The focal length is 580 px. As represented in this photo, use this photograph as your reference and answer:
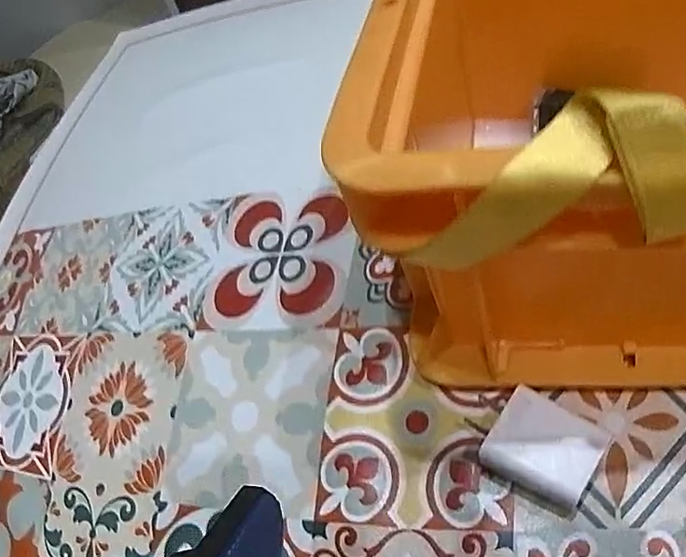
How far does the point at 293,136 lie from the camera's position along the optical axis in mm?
401

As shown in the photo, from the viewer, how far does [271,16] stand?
0.52m

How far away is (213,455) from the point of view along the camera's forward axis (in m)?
0.28

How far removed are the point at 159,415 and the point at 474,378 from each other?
180 mm

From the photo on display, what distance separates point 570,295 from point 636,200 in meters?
0.07

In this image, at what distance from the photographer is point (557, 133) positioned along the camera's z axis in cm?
13.3

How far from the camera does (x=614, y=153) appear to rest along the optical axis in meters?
0.13

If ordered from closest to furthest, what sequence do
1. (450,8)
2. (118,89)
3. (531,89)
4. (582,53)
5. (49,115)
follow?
(450,8)
(582,53)
(531,89)
(118,89)
(49,115)

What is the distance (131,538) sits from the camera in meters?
0.28

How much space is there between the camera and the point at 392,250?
6.78 inches

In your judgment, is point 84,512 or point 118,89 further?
point 118,89

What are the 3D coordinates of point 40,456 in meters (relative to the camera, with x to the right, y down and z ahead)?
(-0.204, 0.105, 0.325)

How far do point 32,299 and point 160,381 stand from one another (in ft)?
0.56

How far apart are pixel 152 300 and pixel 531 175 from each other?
0.930ft

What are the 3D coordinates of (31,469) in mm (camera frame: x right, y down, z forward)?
(-212, 113, 322)

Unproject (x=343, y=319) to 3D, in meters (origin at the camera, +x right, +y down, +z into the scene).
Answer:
(0.000, 0.022, 0.304)

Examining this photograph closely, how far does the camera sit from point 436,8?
22.5cm

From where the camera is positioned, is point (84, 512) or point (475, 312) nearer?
point (475, 312)

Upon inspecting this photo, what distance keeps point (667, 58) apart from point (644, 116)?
0.20 m

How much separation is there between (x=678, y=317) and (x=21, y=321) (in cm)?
43.6

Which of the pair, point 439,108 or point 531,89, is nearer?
point 439,108

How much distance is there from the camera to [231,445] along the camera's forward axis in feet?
0.93

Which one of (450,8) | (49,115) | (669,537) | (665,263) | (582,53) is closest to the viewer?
(665,263)
